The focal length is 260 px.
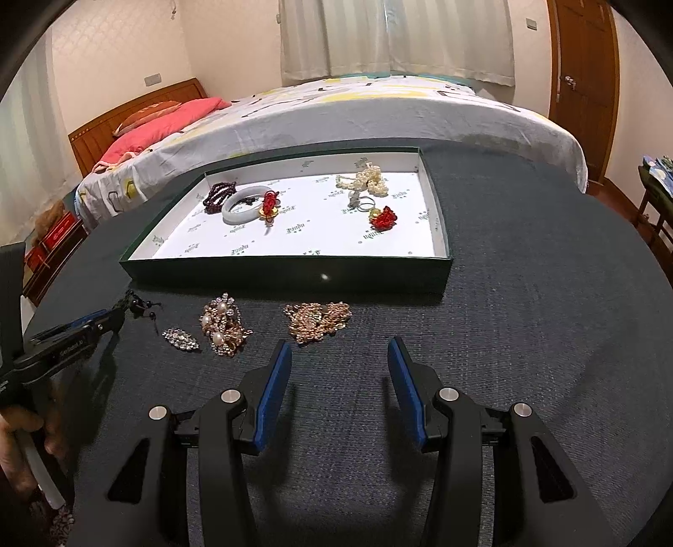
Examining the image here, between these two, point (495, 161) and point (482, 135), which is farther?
point (482, 135)

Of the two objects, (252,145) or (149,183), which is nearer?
(252,145)

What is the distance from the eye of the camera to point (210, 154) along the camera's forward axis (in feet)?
1.869

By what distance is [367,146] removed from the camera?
0.431 metres

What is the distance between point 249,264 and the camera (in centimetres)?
17.7

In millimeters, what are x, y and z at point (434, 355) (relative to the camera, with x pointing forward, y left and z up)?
(144, -57, -44)

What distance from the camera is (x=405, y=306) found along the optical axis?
0.565ft

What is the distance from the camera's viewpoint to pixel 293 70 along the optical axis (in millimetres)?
1405

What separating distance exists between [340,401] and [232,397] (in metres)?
0.076

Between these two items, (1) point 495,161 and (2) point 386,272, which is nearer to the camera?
(2) point 386,272

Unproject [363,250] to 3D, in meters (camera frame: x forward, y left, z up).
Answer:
(0.213, -0.019, 0.026)

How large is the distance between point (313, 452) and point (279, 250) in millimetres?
171

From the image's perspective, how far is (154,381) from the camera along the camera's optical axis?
0.492 ft

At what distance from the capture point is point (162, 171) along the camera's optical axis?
2.049ft

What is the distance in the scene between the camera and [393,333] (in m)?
0.159

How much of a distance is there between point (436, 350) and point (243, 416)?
0.387 ft

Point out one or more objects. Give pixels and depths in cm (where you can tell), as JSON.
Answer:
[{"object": "dark teal woven tabletop", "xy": [526, 316], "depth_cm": 14.9}, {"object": "rose-gold chain", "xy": [318, 320]}]

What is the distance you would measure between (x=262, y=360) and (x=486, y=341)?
0.146 metres
